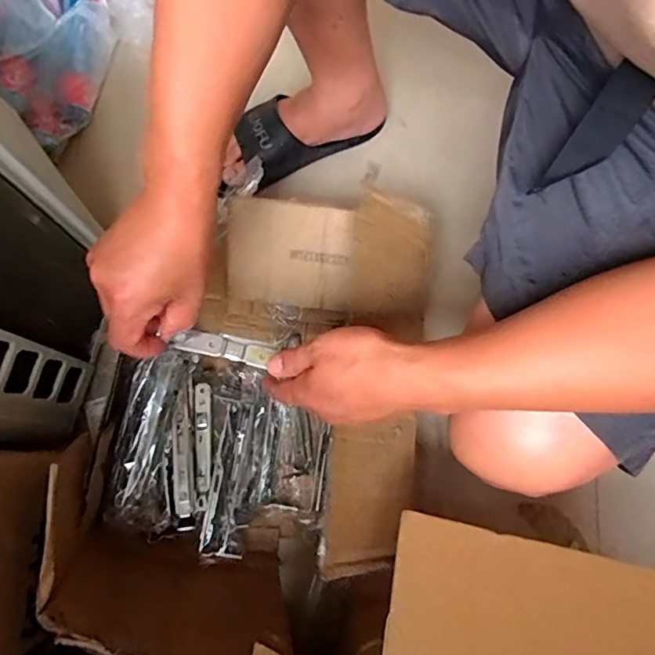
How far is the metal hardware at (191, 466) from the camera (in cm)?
64.1
